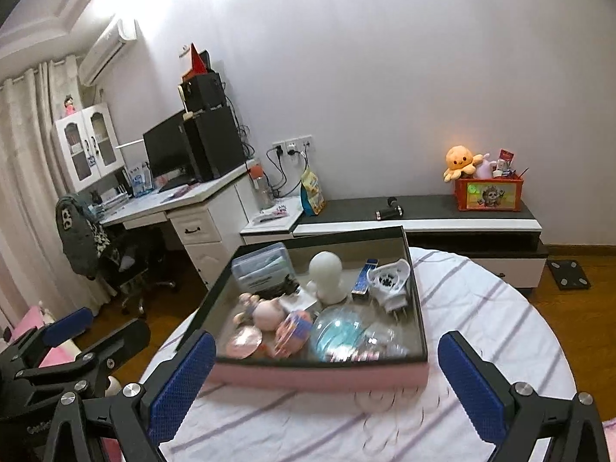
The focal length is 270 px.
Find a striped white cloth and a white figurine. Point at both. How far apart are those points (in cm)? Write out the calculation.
Striped white cloth: pixel (254, 456), depth ≈ 20.1 cm
White figurine: pixel (324, 266), depth ≈ 32.7 cm
Offset across the image ≈ 19.5 cm
Depth offset = 32.7 − 20.1 = 12.6 cm
Straight-line distance = √(offset across the image² + depth offset²) = √(19.5² + 12.6²) = 23.2 cm
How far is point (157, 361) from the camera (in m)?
0.328
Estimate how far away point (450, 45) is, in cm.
84.6
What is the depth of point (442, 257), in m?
0.394
